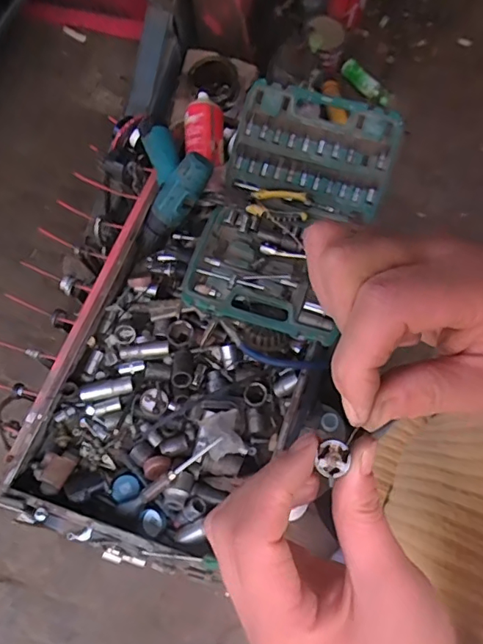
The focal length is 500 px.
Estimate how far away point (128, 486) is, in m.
0.714
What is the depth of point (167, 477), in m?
0.689
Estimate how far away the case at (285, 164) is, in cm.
77.1
